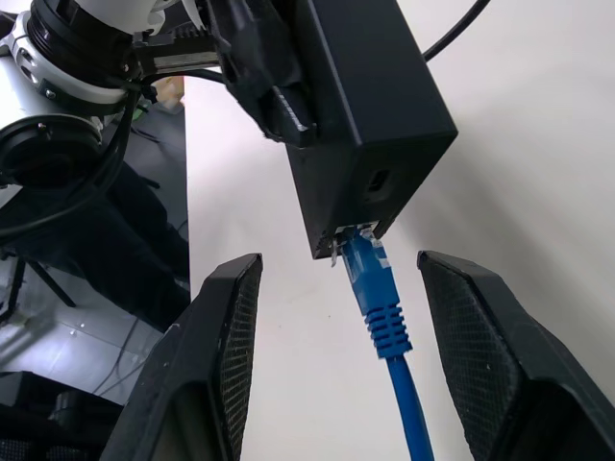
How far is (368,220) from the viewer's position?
3.70 inches

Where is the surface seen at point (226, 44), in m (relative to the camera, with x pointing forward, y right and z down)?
(0.087, -0.018, -0.043)

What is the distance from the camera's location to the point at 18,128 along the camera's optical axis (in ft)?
0.636

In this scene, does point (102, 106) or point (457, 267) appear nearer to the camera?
point (457, 267)

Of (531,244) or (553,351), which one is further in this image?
(531,244)

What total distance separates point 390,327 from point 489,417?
0.093 ft

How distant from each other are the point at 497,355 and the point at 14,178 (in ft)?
0.791

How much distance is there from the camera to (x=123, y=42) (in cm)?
20.0

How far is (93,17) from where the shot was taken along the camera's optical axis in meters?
0.184

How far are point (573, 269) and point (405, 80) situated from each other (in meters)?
0.162

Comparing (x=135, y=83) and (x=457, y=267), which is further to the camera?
(x=135, y=83)

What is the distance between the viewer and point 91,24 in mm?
186

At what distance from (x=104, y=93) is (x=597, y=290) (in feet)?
0.883

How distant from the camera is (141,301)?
0.830 m

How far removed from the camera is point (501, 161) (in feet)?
0.752

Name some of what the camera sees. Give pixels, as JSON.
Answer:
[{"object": "blue Ethernet cable", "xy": [381, 306]}]

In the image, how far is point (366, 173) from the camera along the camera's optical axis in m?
0.074

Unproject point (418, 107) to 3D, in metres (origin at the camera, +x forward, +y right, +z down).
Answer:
(0.070, 0.021, -0.023)
